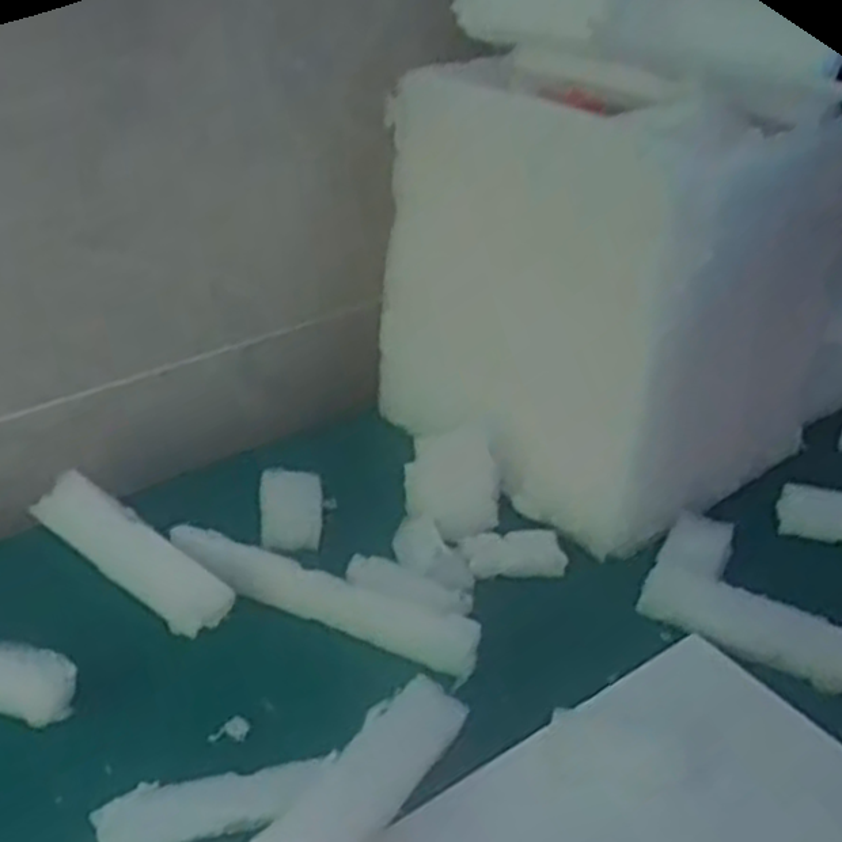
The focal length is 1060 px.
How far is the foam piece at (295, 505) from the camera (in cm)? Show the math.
Edges: (291, 470), (291, 552)
Physical size ~ 4.7 cm
Apparent size = 552 - 470 = 82 px
Depth = focal length * physical size / apparent size = 1060 * 4.7 / 82 = 60.8 cm
